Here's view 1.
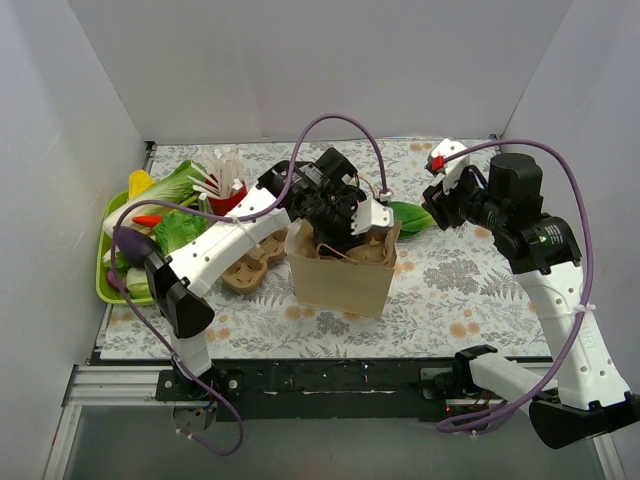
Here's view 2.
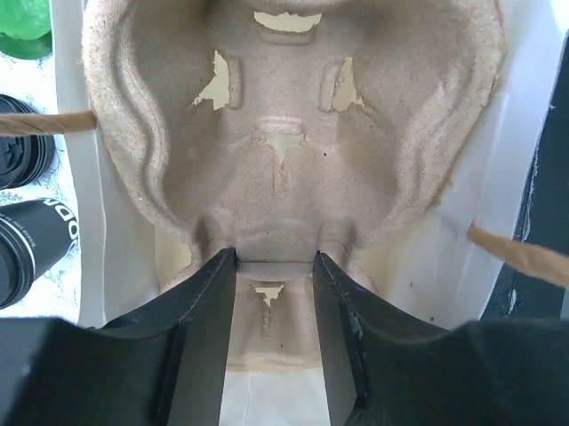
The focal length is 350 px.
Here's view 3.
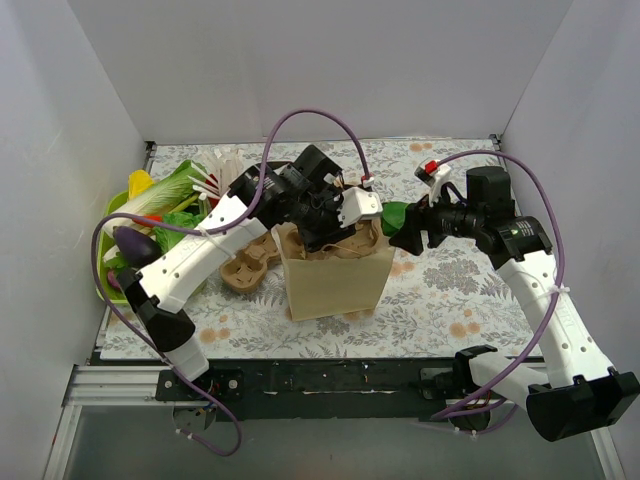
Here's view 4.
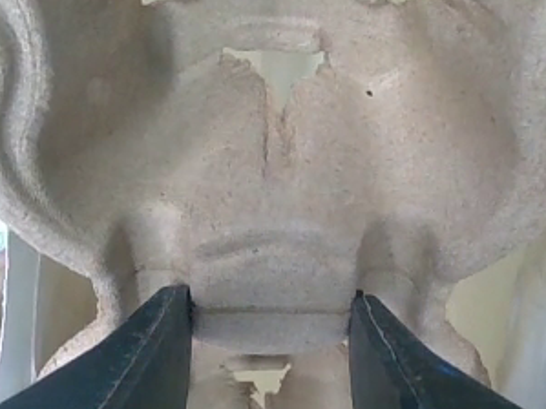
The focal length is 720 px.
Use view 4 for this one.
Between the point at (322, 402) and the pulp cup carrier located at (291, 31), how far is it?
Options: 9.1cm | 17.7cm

9.1cm

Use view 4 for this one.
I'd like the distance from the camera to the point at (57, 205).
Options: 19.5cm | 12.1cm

12.1cm

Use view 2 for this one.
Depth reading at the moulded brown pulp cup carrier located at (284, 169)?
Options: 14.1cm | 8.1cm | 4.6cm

14.1cm

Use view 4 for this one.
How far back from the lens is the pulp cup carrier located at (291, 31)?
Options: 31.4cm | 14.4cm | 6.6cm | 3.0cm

14.4cm

